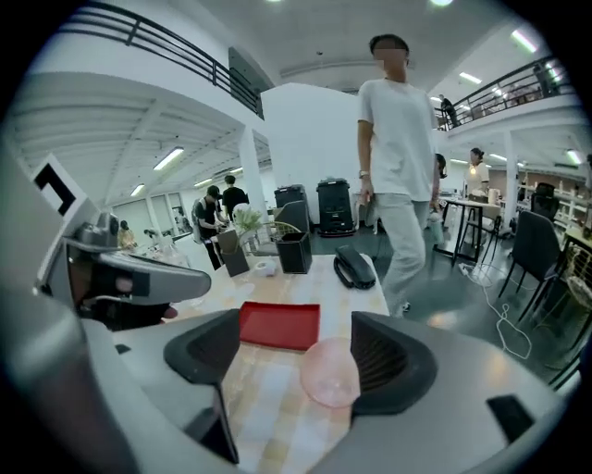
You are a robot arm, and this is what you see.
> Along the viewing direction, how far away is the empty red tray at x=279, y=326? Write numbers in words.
One foot.
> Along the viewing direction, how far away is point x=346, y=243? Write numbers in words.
Seven feet.
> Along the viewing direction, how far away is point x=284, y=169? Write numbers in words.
Nine feet.
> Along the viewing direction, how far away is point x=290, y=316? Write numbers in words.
One foot.
